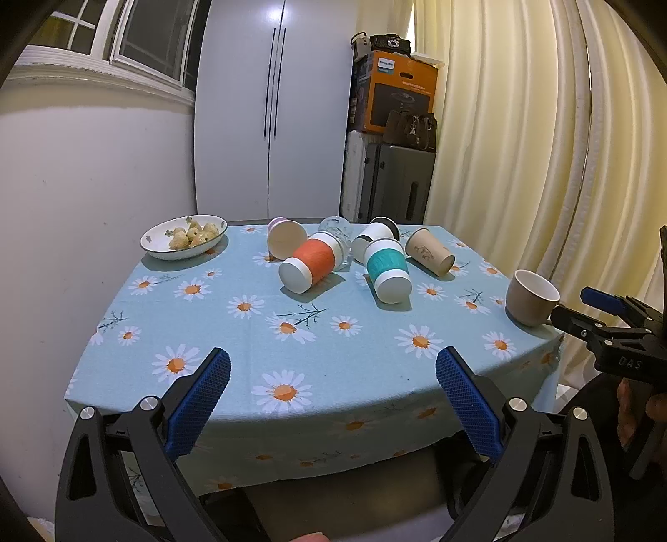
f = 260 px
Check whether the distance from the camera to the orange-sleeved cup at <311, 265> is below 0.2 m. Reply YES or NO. NO
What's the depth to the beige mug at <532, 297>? 0.322 m
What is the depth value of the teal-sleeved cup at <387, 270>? 0.373 m
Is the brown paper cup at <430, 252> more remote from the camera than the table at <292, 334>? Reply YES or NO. YES
